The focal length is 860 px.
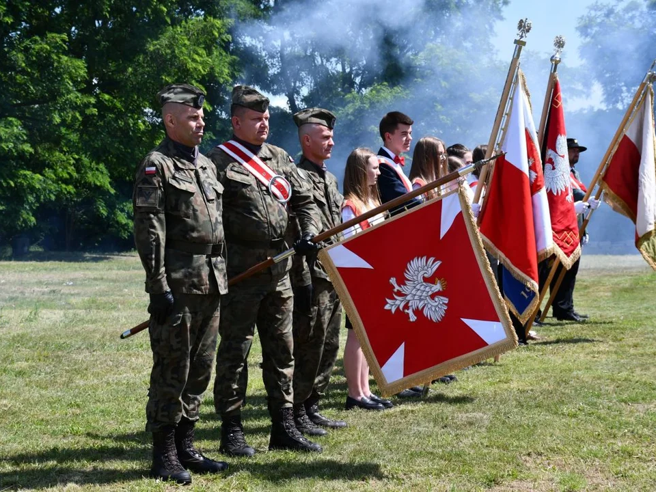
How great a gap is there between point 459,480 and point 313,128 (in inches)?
98.9

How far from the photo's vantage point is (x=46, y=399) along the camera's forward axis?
673 centimetres

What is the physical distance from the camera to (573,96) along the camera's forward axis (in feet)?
115

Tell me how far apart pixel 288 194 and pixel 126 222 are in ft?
102

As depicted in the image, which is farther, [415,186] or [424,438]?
[415,186]

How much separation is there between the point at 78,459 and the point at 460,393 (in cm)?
319

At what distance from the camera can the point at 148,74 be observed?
29.9m

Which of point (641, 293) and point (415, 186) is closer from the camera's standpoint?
point (415, 186)

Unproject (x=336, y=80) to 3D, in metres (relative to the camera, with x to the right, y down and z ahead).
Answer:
(0.36, -6.90, 36.00)

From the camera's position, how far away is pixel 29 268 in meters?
22.0

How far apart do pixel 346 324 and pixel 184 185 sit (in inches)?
93.6

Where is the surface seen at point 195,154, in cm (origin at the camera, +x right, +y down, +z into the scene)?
(-74, -51, 480)

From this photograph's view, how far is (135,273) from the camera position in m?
21.4

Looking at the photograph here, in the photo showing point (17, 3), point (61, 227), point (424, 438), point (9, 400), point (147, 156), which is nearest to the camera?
point (147, 156)

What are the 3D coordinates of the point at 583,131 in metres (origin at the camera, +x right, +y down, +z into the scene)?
(10.09, -4.52, 33.88)

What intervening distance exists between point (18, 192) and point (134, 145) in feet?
14.0

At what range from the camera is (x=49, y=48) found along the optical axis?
26921 mm

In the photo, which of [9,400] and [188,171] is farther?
[9,400]

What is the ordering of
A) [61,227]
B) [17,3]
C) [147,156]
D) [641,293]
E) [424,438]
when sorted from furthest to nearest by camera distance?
[61,227] > [17,3] > [641,293] > [424,438] > [147,156]

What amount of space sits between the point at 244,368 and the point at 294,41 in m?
30.5

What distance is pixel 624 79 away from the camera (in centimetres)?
3281

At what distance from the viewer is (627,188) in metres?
9.17

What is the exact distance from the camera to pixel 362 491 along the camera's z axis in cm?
449
